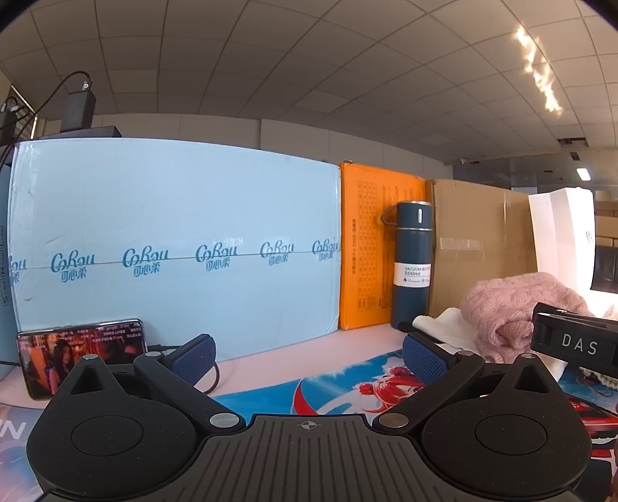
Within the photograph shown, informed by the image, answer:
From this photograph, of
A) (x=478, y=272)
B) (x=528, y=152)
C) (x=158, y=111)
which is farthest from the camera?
(x=528, y=152)

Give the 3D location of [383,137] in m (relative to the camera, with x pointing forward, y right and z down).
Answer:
(4.405, 1.233, -2.164)

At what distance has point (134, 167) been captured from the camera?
25.6 centimetres

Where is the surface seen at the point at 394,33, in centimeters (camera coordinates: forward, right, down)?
(173.2, 70.4, -193.2)

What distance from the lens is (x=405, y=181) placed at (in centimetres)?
50.8

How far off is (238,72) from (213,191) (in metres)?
2.950

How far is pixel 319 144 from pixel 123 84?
9.693 feet

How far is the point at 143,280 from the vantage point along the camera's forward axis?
0.273 meters

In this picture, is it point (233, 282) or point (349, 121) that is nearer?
point (233, 282)

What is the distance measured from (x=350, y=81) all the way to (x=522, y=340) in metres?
3.243

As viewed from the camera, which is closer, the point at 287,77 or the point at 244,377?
the point at 244,377

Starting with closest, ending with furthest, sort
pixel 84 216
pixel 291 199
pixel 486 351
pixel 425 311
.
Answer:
pixel 84 216 < pixel 486 351 < pixel 291 199 < pixel 425 311

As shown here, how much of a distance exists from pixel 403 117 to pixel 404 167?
146.7 centimetres

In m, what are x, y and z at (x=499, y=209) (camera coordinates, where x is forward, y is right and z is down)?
(0.519, 0.410, -0.121)

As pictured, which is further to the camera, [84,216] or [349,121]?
[349,121]

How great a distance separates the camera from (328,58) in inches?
88.93

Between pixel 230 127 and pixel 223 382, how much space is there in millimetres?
4076

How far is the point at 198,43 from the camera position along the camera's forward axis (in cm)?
182.6

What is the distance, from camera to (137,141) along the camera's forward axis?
25.2 centimetres

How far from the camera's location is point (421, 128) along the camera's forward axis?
3.867 meters

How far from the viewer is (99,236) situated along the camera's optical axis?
0.239m

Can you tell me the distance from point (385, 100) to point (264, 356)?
364.5 cm

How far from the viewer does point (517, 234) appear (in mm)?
529
